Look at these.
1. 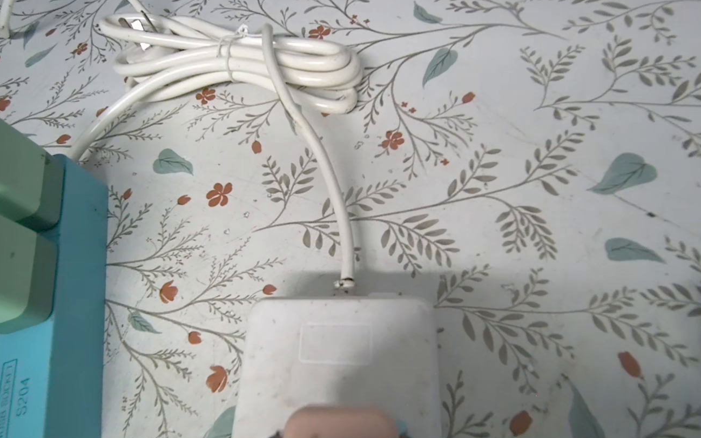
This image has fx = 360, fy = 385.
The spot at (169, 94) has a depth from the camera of 25.9cm.
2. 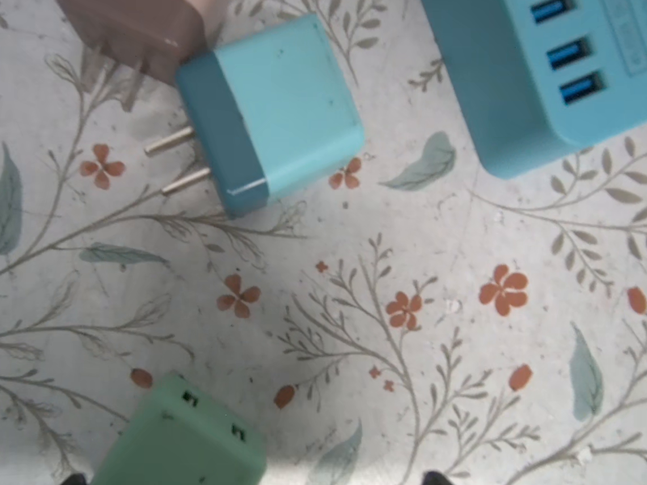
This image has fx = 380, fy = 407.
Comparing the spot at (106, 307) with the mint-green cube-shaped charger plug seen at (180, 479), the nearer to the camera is the mint-green cube-shaped charger plug seen at (180, 479).
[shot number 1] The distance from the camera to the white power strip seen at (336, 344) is 13.9cm.
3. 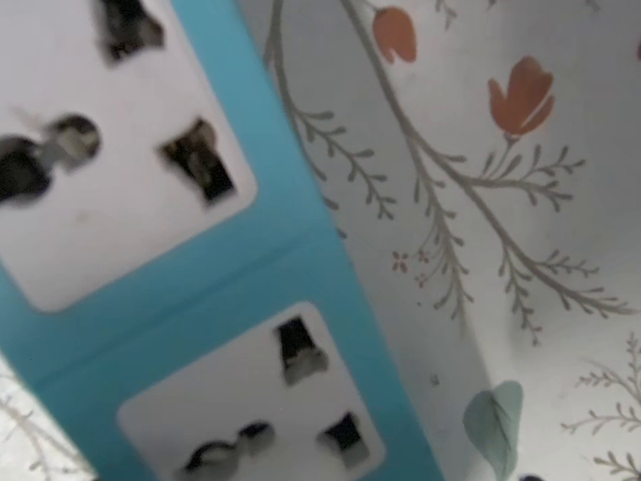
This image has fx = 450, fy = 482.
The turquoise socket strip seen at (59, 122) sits 5.7cm from the camera.
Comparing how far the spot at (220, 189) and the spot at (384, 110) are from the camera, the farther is the spot at (384, 110).
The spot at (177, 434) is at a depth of 7.0cm.
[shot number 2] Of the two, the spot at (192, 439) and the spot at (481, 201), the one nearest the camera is the spot at (192, 439).
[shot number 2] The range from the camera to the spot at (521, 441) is 14.5cm.
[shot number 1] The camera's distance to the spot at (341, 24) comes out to 27.0cm.
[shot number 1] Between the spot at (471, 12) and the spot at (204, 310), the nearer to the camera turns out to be the spot at (204, 310).
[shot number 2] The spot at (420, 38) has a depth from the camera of 14.8cm.
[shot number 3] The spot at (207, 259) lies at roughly 6.4cm from the camera.
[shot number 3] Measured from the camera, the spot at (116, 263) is 6.2cm away.
